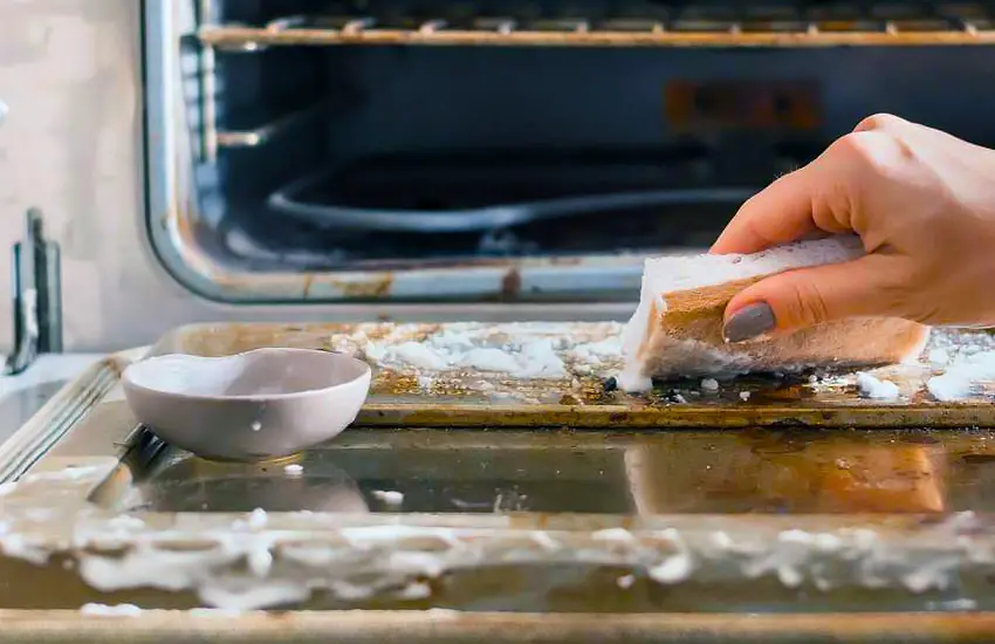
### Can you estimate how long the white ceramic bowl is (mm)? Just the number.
100

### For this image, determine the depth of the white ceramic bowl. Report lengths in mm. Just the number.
758

